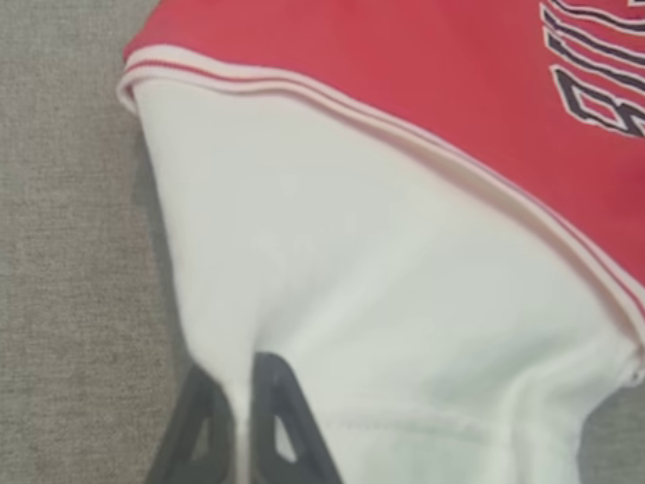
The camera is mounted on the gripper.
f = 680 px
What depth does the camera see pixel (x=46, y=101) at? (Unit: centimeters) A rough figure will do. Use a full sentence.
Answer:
Looking through the camera, pixel (x=46, y=101) is about 21 cm away.
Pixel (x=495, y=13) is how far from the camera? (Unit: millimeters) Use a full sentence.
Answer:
The estimated depth of pixel (x=495, y=13) from the camera is 258 mm.
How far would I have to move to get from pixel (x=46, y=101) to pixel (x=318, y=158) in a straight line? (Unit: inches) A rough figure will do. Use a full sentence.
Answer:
The real-world distance between pixel (x=46, y=101) and pixel (x=318, y=158) is approximately 4 in.
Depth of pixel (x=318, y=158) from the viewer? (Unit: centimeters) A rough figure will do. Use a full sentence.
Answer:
From the viewpoint of this photo, pixel (x=318, y=158) is 17 cm away.
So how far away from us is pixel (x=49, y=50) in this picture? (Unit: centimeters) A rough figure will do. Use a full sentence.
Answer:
From the lens, pixel (x=49, y=50) is about 22 cm away.
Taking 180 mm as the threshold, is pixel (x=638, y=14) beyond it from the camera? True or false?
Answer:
True
